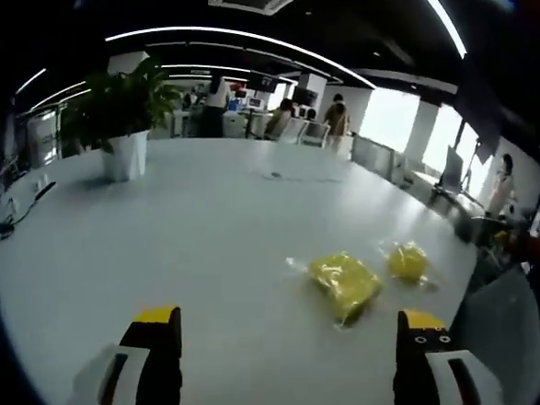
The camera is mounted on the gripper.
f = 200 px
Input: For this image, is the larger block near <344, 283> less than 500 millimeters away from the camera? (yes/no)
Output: Yes
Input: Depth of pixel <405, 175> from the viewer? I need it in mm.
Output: 1715 millimeters
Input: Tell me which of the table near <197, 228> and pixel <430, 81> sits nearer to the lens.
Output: The table near <197, 228>
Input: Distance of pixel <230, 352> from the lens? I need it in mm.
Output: 143 millimeters
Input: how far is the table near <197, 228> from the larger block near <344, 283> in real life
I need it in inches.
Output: 8.8 inches
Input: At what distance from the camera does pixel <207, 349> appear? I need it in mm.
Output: 140 millimeters
